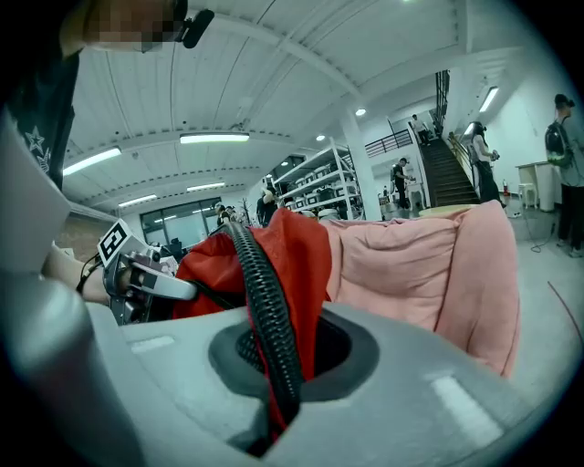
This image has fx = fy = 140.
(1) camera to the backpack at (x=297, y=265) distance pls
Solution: 9 cm from the camera.
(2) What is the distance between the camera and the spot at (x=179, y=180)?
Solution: Looks like 315 cm.
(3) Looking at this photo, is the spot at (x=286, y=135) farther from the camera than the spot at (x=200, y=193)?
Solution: no
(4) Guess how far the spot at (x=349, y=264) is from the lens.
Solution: Its depth is about 47 cm.
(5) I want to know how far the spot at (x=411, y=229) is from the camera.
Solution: The depth is 32 cm.
